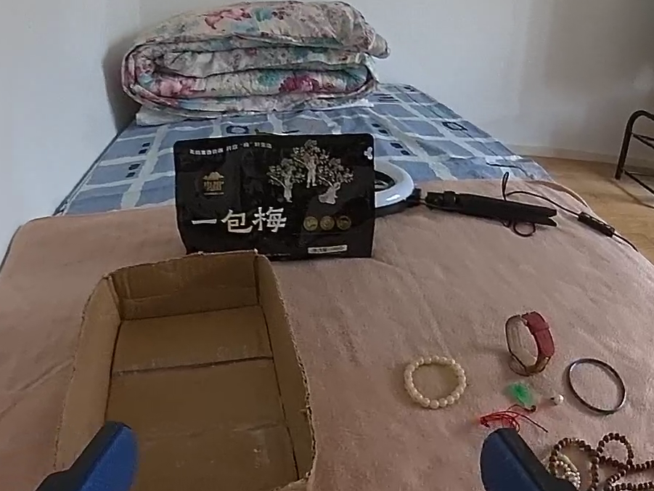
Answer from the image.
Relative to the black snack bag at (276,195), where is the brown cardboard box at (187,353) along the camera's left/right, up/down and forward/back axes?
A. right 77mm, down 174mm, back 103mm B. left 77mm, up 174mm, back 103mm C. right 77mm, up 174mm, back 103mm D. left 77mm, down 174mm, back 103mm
D
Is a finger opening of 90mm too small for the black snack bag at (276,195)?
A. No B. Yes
B
